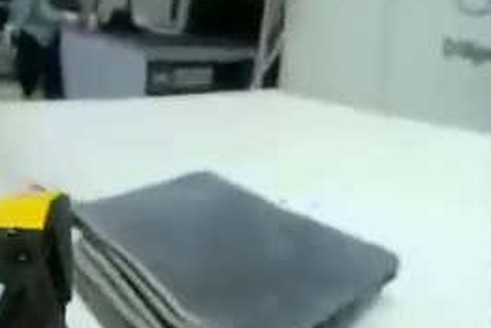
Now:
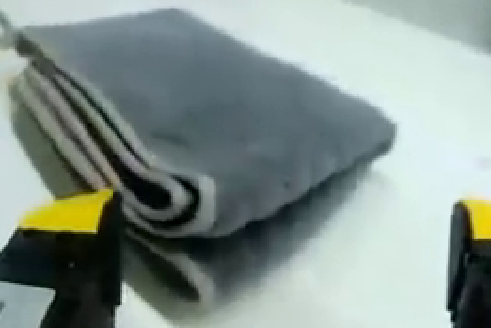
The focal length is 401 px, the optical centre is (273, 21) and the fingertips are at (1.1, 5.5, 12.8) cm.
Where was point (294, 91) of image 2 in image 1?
[303, 242]
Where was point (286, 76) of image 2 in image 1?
[297, 227]
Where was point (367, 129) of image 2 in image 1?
[370, 266]
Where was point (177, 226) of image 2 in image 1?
out of view
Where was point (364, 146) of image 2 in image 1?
[366, 282]
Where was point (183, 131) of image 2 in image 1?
[210, 290]
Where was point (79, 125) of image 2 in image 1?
[129, 289]
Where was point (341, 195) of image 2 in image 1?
[350, 322]
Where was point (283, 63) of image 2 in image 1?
[295, 214]
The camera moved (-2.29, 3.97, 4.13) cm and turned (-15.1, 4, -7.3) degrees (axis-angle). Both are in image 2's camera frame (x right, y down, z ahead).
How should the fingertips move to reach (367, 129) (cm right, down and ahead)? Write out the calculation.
Same point in image 1: (370, 266)
Lens distortion: too large to triangulate
Estimated depth ≈ 20.2 cm
Right of the camera ≈ 5.0 cm
Down from the camera ≈ 5.7 cm
Offset = (right, down, depth) − fingertips = (5.0, 5.7, 20.2) − (1.1, 5.5, 12.8) = (3.9, 0.2, 7.4) cm
Between the fingers? no
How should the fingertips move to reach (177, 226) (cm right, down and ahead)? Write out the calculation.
Same point in image 1: out of view, so can't triangulate
Estimated depth ≈ 11.0 cm
Right of the camera ≈ -3.0 cm
Down from the camera ≈ 6.3 cm
Offset = (right, down, depth) − fingertips = (-3.0, 6.3, 11.0) − (1.1, 5.5, 12.8) = (-4.1, 0.8, -1.8) cm
Between the fingers? maybe
